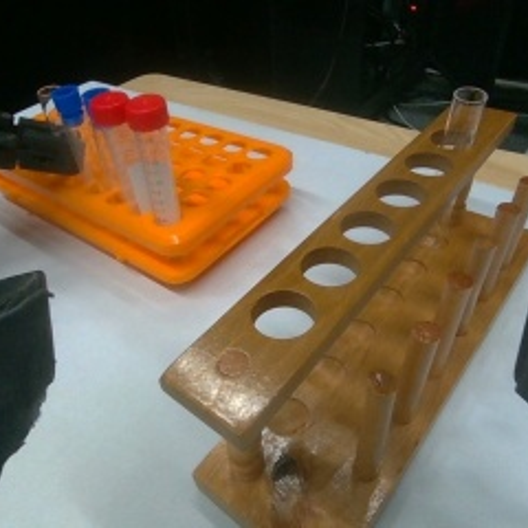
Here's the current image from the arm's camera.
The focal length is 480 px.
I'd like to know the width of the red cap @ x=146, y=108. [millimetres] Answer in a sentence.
To fit around the red cap @ x=146, y=108, the fingers should spread 20 mm.

